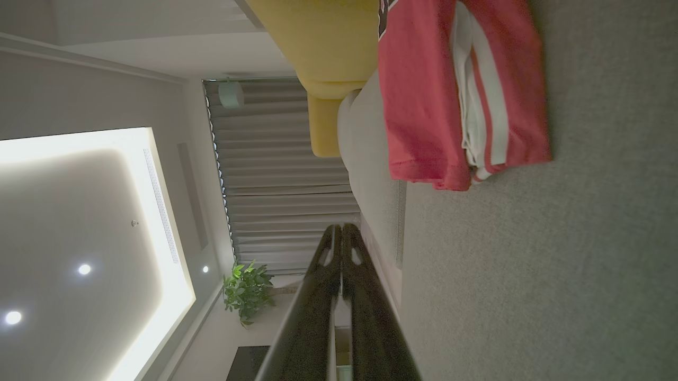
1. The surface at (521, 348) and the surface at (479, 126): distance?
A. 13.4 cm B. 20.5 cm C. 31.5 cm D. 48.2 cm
A
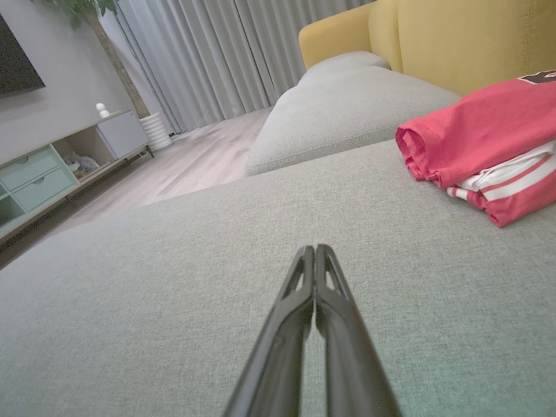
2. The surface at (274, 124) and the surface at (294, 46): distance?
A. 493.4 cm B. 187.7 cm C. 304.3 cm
C
